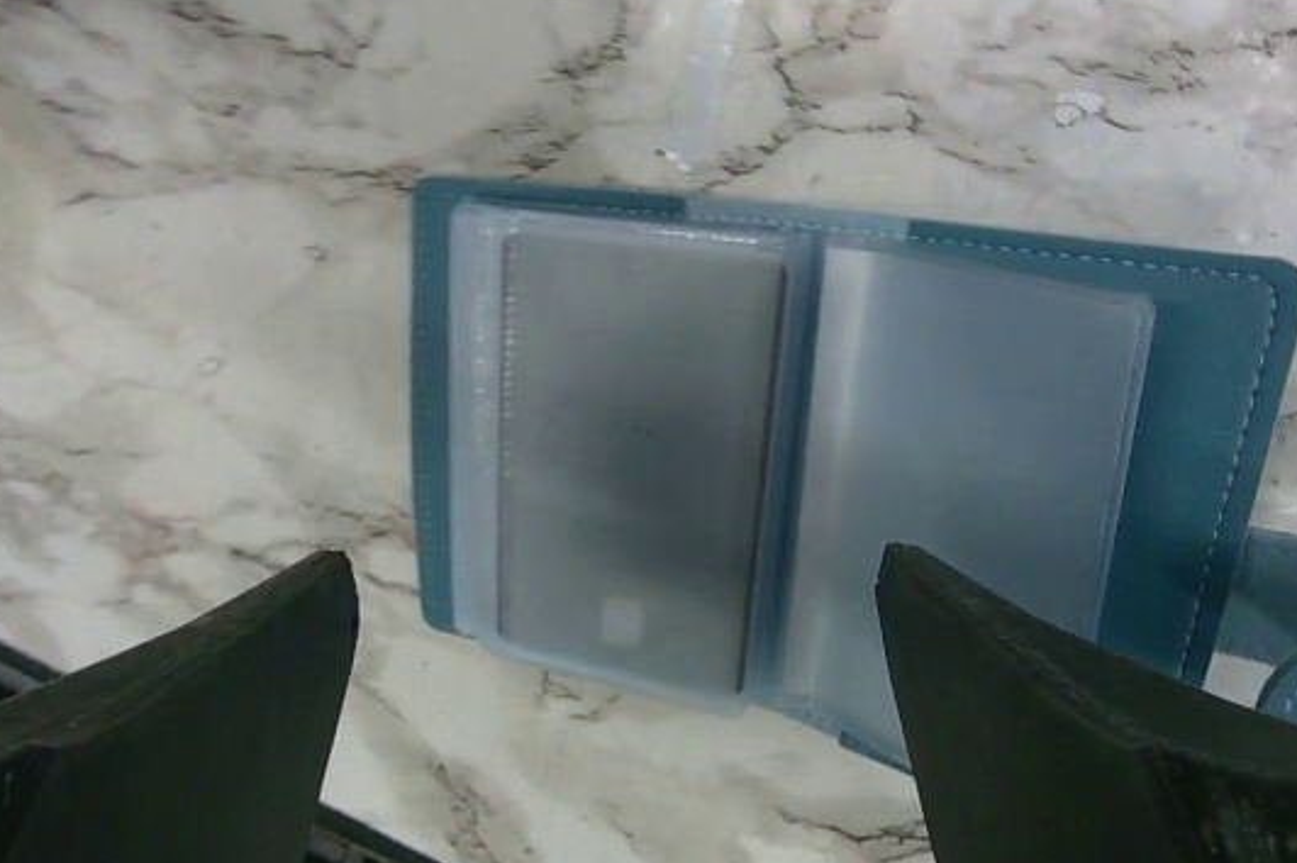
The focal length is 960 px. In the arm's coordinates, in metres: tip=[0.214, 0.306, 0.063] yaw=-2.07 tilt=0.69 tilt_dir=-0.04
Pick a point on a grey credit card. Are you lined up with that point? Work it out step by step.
Grey credit card: at (637, 337)
Going straight down, the gripper lands at: (681, 506)
Gap right in the image ≈ -0.008 m
Gap up in the image ≈ 0.032 m
Image right, in the arm's axes = (cos(yaw), sin(yaw)) = (cos(-2.07), sin(-2.07)) = (-0.479, -0.878)
Image up, in the arm's axes = (-sin(yaw), cos(yaw)) = (0.878, -0.479)
Move = gap right * image right + gap up * image up = -0.008 * (-0.479, -0.878) + 0.032 * (0.878, -0.479) = (0.032, -0.008) m
Goal = tip + move = (0.214, 0.306) + (0.032, -0.008) = (0.246, 0.298) m
Length of the move = sqrt(0.032^2 + (-0.008)^2) = 0.033 m
Lined up (within 0.02 m)? 0.033 >= 0.02, so no
